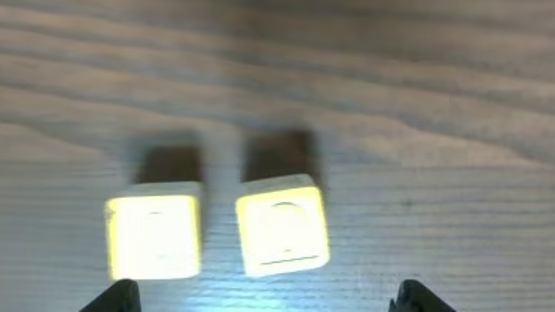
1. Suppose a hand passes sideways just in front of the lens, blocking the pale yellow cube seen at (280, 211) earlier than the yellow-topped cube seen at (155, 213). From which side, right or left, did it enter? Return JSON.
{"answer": "right"}
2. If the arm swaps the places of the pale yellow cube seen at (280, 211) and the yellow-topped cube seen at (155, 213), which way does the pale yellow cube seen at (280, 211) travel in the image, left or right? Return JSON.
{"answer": "left"}
